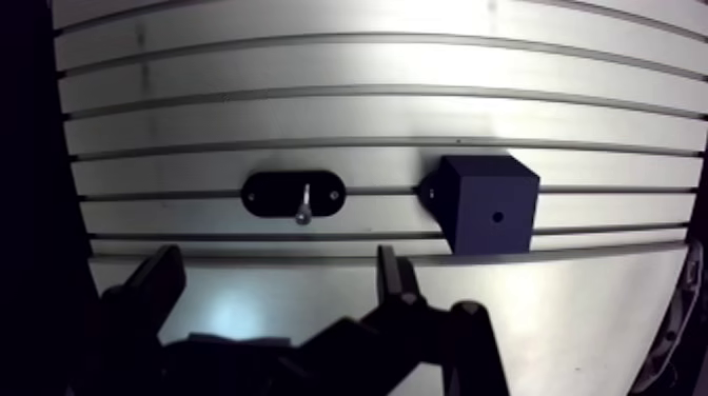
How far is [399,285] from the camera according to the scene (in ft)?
0.44

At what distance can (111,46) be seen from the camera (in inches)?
13.50

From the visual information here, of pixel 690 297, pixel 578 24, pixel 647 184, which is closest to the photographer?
pixel 578 24

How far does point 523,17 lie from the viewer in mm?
333

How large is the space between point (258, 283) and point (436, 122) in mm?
253

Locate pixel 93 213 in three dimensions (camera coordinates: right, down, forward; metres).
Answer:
(-0.307, 0.005, 0.414)

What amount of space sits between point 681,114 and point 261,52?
494 mm

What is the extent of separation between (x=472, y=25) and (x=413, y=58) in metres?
0.07

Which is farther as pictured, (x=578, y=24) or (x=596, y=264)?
(x=596, y=264)

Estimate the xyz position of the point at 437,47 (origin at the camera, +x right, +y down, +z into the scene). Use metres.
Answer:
(0.082, -0.150, 0.348)

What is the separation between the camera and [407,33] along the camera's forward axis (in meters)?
0.34

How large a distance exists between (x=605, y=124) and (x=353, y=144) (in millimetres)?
277

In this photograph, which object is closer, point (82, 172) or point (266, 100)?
point (266, 100)

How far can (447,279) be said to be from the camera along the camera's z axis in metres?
0.43

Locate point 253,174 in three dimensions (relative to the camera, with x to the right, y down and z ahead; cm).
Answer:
(-9.6, -3.5, 39.6)

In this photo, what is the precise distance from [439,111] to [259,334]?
0.32 metres

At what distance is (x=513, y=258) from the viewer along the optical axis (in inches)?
16.73

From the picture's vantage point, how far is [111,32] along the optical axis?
337 millimetres

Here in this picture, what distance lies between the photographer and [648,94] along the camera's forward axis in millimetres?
353

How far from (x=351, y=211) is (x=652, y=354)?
1.793 feet

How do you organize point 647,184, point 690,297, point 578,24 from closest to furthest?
point 578,24, point 647,184, point 690,297

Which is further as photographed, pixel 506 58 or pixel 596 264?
pixel 596 264

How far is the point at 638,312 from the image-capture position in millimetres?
451
